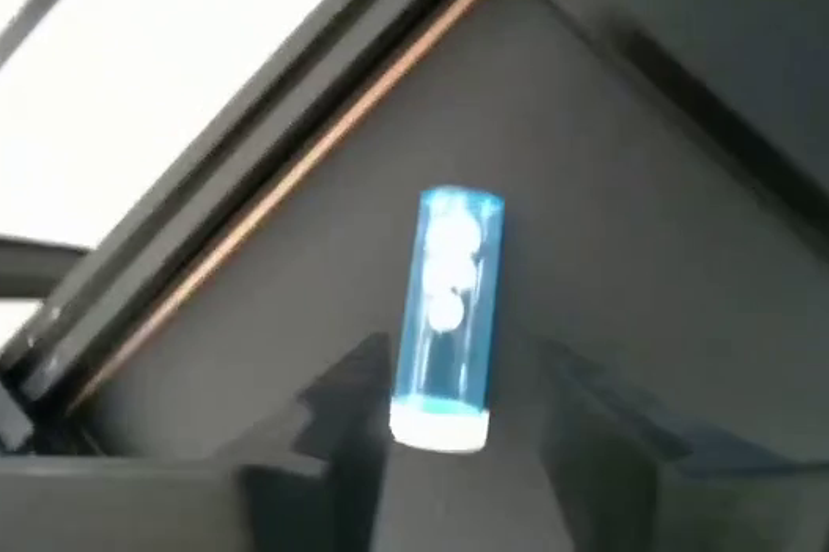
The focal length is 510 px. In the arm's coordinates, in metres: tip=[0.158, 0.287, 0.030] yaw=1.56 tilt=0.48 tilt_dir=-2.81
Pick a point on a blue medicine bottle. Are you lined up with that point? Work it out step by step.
Blue medicine bottle: pixel (447, 320)
Where the gripper would land: (461, 357)
Error right in the picture ≈ -0.003 m
Error up in the picture ≈ 0.009 m
Picture right, in the arm's axes = (cos(yaw), sin(yaw)) = (cos(1.56), sin(1.56)) = (0.011, 1.000)
Picture up, in the arm's axes = (-sin(yaw), cos(yaw)) = (-1.000, 0.011)
Move = error right · picture right + error up · picture up = -0.003 · (0.011, 1.000) + 0.009 · (-1.000, 0.011) = (-0.009, -0.003) m
Target = tip + move = (0.158, 0.287) + (-0.009, -0.003) = (0.149, 0.284) m
Distance to move = √((-0.009)² + (-0.003)²) = 0.009 m
Lined up (within 0.02 m)? 0.009 < 0.02, so yes
